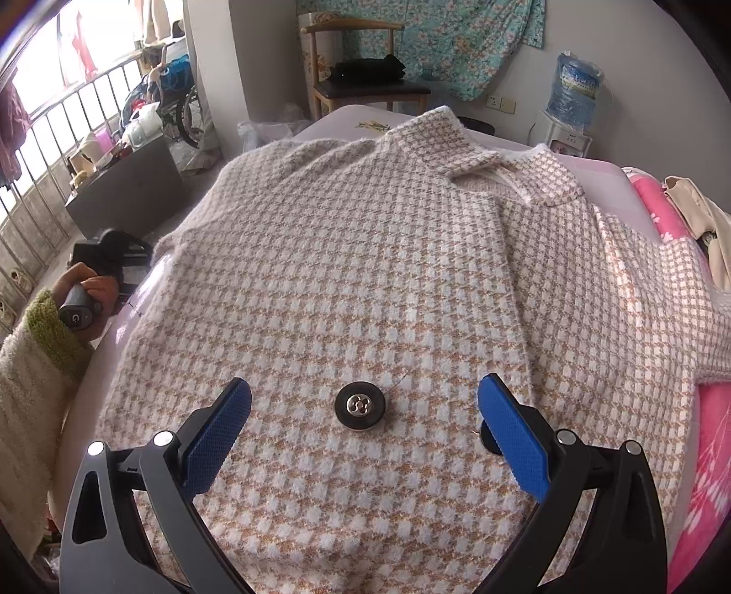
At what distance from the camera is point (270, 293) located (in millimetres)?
192

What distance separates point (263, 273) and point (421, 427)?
5.98 inches

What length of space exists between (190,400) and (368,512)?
125mm

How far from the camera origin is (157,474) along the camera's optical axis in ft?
0.152

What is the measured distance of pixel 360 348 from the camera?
166 millimetres

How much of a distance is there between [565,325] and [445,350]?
0.106 m

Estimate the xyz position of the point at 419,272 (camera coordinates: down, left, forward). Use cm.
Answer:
(-2.1, -4.0, 19.5)

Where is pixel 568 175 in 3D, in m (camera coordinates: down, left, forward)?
(-0.156, -0.253, 0.251)

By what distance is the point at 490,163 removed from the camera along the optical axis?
0.930 ft

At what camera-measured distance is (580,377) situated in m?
0.147

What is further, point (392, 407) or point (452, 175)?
point (452, 175)

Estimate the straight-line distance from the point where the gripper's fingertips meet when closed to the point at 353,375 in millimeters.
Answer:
28

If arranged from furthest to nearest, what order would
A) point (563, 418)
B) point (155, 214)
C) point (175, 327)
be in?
point (155, 214) > point (175, 327) > point (563, 418)

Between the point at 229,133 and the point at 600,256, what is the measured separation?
1.633 m

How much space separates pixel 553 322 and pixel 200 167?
1.745m

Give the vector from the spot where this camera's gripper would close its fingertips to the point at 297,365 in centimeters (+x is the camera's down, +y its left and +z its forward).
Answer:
(0.1, 4.0, 3.3)

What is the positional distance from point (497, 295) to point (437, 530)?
154 mm

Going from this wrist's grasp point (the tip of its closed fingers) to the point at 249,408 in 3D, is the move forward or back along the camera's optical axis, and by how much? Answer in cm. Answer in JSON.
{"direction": "back", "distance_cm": 2.6}

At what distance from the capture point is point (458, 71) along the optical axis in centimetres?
105.7

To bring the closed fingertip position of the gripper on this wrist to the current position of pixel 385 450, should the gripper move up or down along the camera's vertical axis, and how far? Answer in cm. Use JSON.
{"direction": "down", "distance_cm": 3.9}

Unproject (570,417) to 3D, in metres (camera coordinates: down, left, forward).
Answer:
(0.074, -0.134, 0.133)

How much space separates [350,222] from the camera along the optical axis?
23.2 cm

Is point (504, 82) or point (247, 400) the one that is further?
point (504, 82)

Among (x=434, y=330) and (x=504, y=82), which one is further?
(x=504, y=82)

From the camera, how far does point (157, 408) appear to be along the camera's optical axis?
5.66 inches

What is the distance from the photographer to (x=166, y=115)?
1.105 metres

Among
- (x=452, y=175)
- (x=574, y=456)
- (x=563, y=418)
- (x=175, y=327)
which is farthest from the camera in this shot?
(x=452, y=175)
